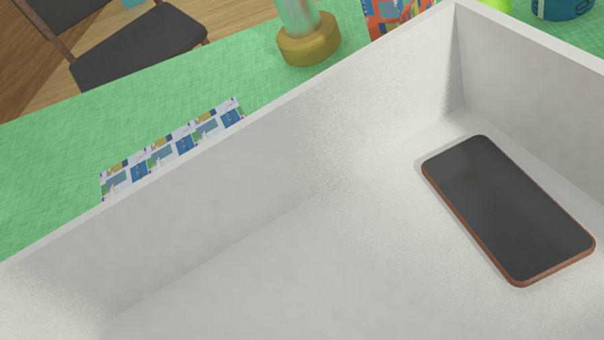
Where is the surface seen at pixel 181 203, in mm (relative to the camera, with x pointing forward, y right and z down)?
(372, -103, 29)

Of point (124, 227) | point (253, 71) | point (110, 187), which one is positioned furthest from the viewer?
point (253, 71)

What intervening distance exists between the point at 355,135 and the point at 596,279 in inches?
8.51

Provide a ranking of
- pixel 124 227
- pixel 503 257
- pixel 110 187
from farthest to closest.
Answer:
pixel 110 187 > pixel 124 227 > pixel 503 257

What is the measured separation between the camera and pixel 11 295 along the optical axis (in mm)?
358

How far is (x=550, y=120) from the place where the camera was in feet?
1.087

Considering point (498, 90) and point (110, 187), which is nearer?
point (498, 90)

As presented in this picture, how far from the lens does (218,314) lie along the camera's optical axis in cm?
38.6

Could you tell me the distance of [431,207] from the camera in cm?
38.1

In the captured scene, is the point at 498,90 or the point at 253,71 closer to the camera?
the point at 498,90

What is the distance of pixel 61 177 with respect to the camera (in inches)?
24.42

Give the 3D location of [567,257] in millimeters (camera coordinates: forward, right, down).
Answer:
(308, 188, 62)

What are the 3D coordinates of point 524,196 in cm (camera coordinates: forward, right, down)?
(34.8, 17.8, 2.1)

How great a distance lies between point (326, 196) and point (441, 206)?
0.110 meters

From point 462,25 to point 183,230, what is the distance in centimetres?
30.2

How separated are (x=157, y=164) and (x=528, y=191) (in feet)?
1.253

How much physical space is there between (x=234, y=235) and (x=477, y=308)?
224 millimetres

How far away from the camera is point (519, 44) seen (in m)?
0.316

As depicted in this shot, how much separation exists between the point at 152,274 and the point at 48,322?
0.097 m

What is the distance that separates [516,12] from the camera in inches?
20.07

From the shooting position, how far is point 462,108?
0.441m

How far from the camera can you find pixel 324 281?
371 mm
